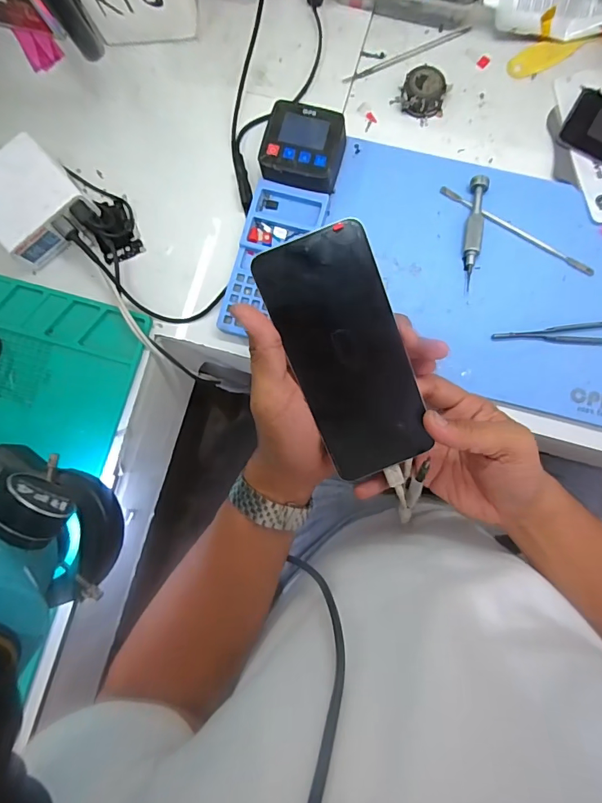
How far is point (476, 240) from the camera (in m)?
0.39
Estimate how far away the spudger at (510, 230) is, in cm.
40.7
